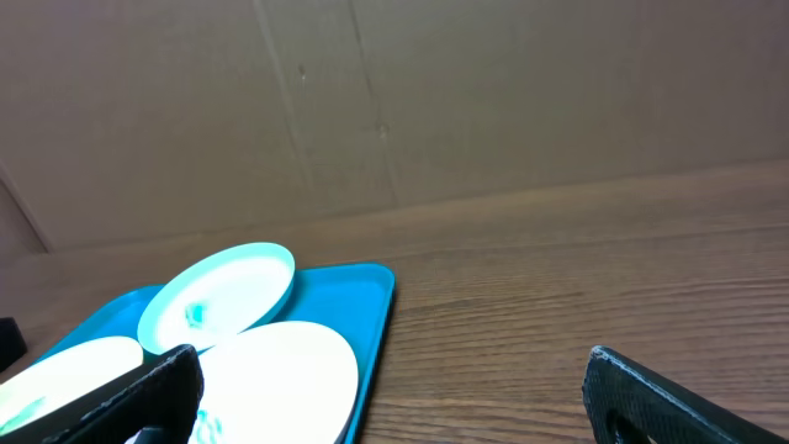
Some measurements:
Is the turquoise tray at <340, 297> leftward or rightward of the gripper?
left
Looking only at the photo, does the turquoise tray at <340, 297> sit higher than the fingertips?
yes
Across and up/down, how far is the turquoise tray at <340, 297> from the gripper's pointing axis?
6 cm left, 20 cm down
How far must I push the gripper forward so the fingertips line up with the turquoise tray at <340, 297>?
~30 cm
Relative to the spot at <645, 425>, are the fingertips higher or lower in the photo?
higher
